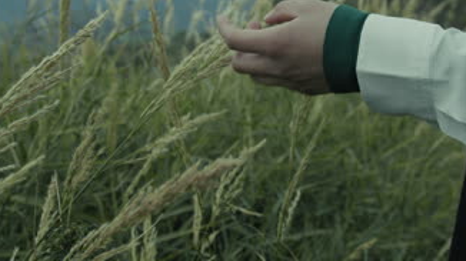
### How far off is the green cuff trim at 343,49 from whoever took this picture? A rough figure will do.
~80 cm

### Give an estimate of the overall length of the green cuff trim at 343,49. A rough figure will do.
~9 cm

